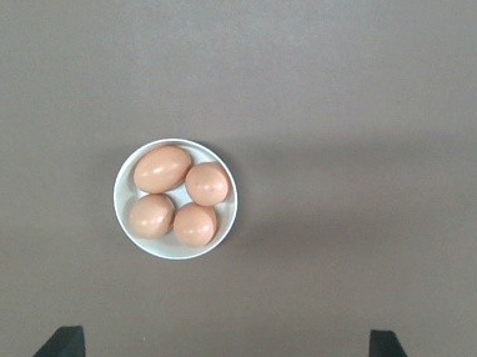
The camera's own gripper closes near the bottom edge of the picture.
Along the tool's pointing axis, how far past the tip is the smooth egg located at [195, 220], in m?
0.300 m
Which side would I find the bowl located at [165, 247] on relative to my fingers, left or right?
Left
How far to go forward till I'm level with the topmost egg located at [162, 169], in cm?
30.7 cm
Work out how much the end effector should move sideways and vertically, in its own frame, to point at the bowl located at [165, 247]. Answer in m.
Left by 0.083 m and down by 0.057 m
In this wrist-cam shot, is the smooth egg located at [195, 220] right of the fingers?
No
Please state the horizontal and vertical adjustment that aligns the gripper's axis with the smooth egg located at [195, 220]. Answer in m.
Left by 0.052 m and down by 0.028 m
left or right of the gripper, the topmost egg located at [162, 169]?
Left
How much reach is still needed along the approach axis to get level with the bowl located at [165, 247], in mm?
308 mm
